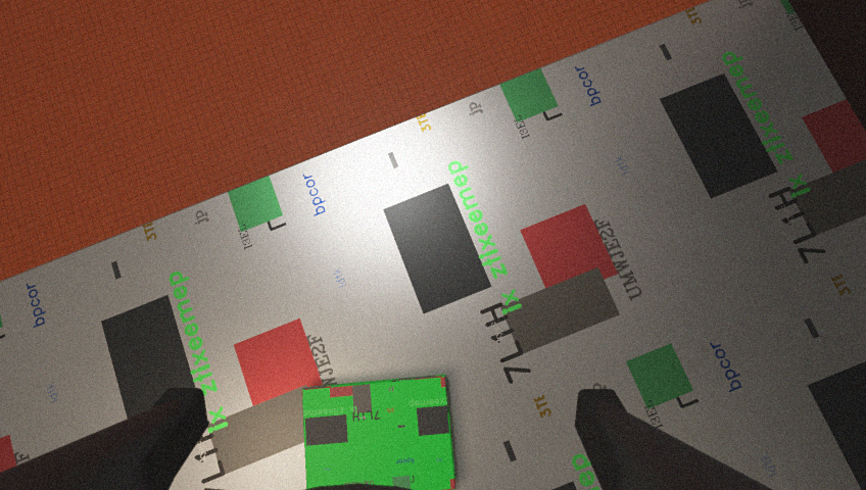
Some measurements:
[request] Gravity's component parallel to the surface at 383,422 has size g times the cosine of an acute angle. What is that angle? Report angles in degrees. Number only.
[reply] 90
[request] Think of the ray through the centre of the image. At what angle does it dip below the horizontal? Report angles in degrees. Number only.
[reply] 80
